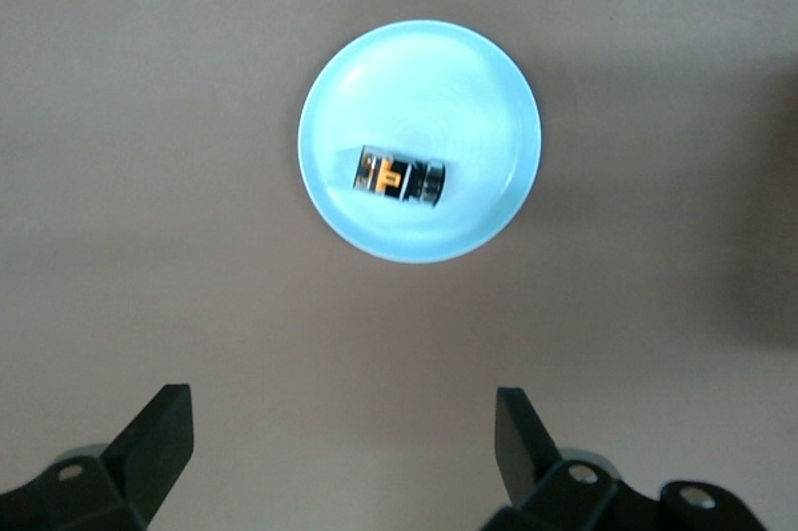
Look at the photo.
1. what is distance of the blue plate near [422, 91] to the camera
about 39.6 centimeters
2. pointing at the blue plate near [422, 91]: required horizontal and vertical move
right by 4.6 centimeters, up by 14.0 centimeters
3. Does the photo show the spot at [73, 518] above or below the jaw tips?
below
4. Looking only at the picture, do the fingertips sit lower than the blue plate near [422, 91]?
yes
